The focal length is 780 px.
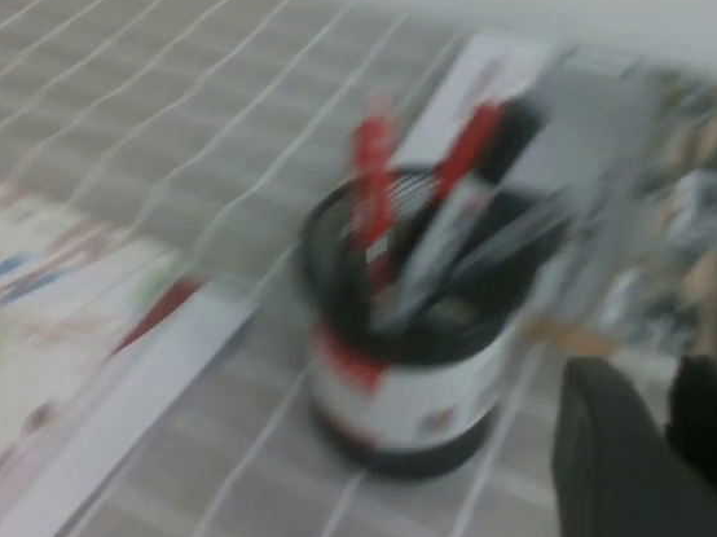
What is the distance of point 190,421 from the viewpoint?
36.4 centimetres

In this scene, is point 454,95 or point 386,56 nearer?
point 454,95

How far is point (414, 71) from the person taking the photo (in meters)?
0.54

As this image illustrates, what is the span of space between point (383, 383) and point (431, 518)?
73 mm

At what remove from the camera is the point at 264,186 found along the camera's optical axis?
0.47 m

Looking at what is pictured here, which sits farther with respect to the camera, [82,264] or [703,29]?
[703,29]

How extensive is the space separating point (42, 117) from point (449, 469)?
0.37m

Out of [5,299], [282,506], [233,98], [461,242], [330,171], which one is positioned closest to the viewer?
[461,242]

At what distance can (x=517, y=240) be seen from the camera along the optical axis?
28.5cm

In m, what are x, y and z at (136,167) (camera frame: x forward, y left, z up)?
(0.486, 0.138, 0.063)

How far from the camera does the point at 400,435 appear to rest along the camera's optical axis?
316 mm

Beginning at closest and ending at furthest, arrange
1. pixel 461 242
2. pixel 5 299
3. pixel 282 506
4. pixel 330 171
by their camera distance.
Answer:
pixel 461 242 → pixel 282 506 → pixel 5 299 → pixel 330 171

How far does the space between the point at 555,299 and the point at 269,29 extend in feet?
1.08

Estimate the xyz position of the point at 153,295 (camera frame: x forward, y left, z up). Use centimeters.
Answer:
(41.3, 10.9, -1.4)

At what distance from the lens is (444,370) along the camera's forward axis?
284 millimetres

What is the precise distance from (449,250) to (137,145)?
0.898ft

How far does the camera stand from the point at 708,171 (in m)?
0.43

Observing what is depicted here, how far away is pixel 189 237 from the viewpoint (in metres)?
0.44

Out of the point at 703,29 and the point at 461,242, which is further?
the point at 703,29

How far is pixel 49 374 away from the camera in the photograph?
37.5 cm

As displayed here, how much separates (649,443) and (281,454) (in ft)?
0.91

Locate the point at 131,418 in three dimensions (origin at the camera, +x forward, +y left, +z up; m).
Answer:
(0.363, 0.106, -0.070)

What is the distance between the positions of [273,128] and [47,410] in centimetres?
23.2
